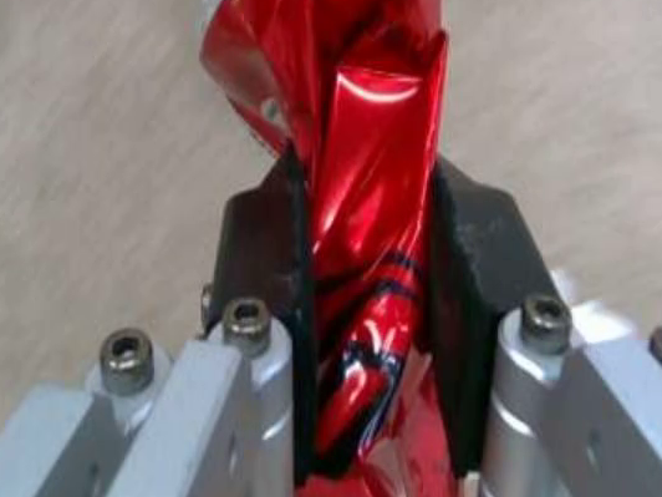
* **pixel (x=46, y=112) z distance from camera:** 32.7 cm
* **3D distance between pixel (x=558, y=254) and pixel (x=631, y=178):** 8.2 cm
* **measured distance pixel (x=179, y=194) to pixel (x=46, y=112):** 8.2 cm
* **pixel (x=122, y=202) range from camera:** 32.3 cm
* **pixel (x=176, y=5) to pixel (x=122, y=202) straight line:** 10.7 cm
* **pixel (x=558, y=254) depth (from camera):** 38.6 cm
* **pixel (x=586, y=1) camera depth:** 46.7 cm
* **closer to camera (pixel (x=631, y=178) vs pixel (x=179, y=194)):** pixel (x=179, y=194)
